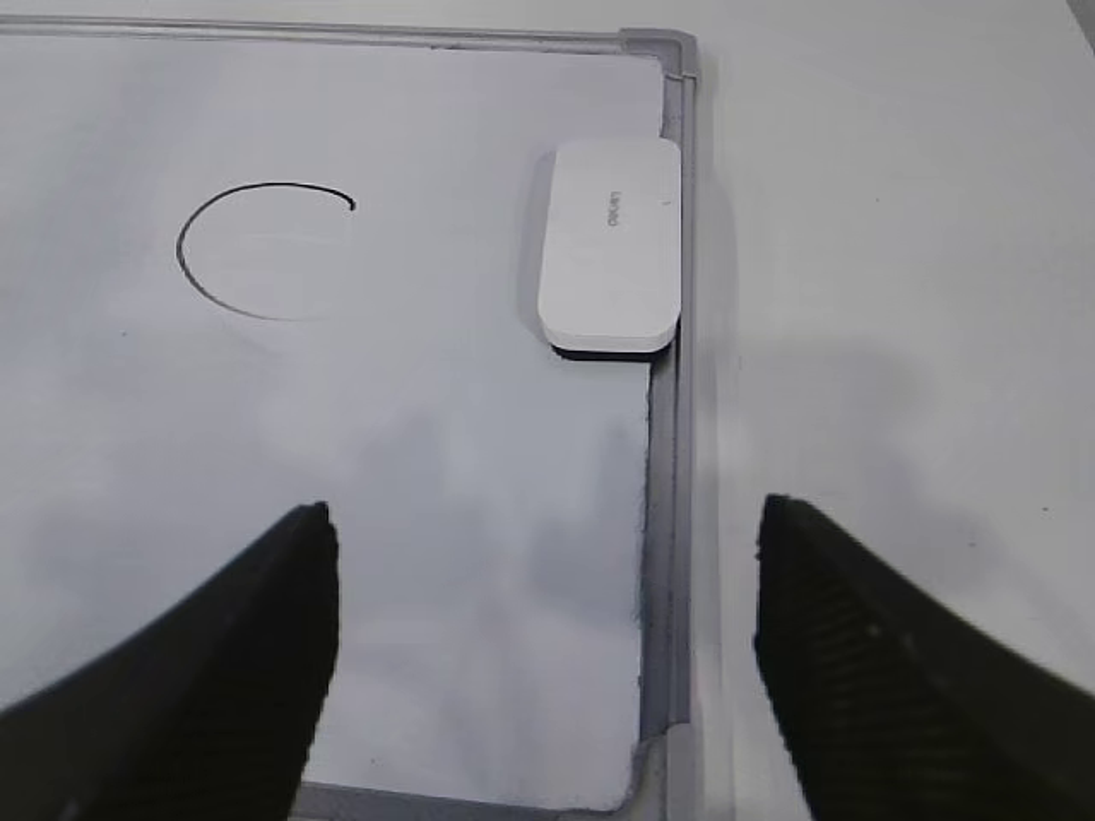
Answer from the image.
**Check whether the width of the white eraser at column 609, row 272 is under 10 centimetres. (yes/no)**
yes

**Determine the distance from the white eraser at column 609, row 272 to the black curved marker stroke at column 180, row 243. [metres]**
~0.220 metres

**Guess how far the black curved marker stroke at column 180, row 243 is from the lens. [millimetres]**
~428 millimetres

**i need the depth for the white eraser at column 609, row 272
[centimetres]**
~38.2 centimetres

